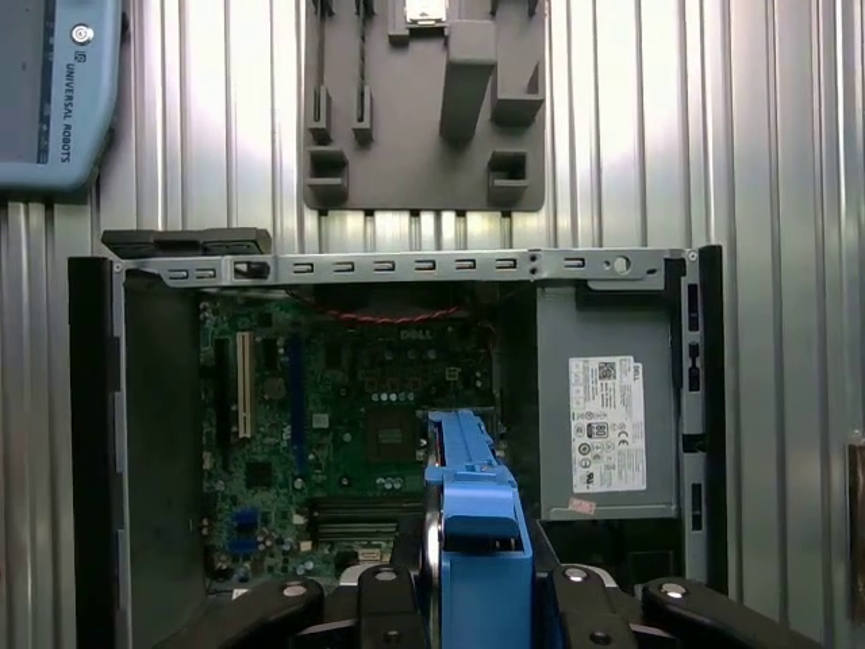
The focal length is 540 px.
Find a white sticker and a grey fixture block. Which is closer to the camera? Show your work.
White sticker: at (604, 407), depth ~ 30.6 cm
Grey fixture block: at (421, 122), depth ~ 45.8 cm
Depths: 30.6 < 45.8
Closer: white sticker
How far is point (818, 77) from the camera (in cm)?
47.3
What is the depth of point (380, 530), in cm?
44.0
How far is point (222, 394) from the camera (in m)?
0.438
